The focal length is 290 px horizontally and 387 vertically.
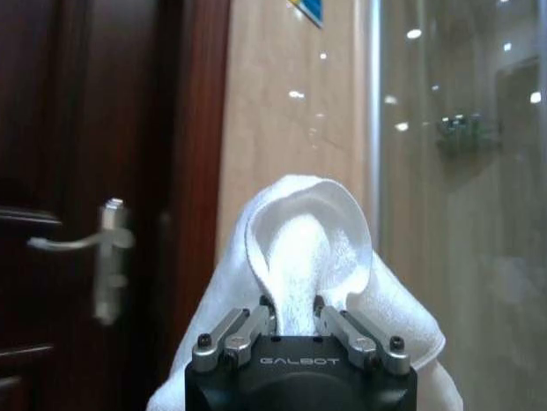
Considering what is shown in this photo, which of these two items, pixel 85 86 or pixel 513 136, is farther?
pixel 513 136

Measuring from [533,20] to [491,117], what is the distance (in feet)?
0.537

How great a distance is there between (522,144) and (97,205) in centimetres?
81.3

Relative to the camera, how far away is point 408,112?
78.0 centimetres

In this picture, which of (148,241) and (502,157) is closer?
(148,241)

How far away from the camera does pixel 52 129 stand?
40.9 centimetres

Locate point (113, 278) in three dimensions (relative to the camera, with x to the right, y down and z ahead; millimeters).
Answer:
(-248, 84, 442)

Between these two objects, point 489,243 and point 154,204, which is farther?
point 489,243

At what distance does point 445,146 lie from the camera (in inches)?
27.77

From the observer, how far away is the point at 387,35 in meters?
0.838

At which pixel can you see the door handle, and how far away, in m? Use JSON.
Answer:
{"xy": [109, 259], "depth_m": 0.440}

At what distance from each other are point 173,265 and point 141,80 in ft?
0.787

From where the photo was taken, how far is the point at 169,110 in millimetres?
513

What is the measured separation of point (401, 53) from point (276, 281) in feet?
2.667

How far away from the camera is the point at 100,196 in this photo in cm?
44.1

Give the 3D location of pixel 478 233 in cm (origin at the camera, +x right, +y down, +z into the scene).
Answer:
(45.6, 4.6, 63.3)

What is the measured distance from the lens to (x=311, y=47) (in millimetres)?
629

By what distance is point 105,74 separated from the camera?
455 millimetres
